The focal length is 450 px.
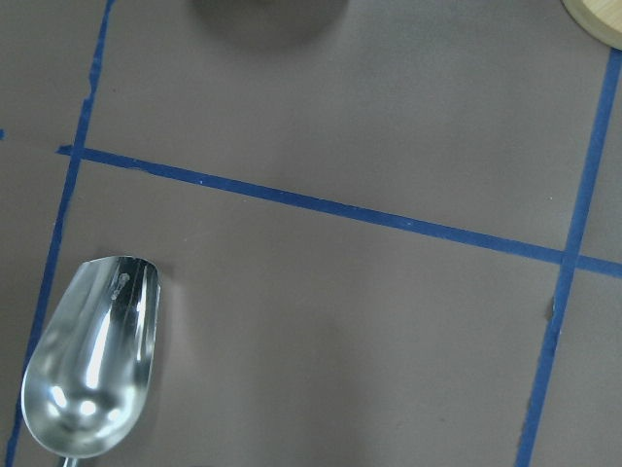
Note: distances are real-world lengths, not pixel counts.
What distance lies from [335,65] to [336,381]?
0.815 feet

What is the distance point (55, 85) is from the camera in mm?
386

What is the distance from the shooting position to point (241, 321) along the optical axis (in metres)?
0.361

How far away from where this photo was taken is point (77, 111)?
0.383m

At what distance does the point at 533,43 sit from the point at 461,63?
0.054m

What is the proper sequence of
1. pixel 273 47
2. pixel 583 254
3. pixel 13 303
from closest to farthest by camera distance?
1. pixel 583 254
2. pixel 273 47
3. pixel 13 303

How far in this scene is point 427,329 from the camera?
0.343 metres

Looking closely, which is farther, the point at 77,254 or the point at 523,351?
the point at 77,254

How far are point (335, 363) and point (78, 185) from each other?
26.1 centimetres

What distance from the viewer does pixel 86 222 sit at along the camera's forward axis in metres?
0.380

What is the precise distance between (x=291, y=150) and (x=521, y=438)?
27.9cm

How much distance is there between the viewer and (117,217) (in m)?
0.376

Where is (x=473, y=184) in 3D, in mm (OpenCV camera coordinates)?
(122, -36, 341)

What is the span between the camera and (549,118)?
13.18 inches

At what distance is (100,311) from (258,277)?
123 mm

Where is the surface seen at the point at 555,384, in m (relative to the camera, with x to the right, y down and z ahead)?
(0.179, 0.113, 0.331)

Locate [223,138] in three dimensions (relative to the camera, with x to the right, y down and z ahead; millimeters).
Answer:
(-73, -76, 366)

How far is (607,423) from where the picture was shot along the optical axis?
326mm

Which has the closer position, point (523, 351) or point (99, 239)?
point (523, 351)

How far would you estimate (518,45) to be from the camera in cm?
33.9

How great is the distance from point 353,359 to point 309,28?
0.864ft

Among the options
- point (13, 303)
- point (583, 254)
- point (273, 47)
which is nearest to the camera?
point (583, 254)

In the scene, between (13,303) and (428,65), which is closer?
(428,65)
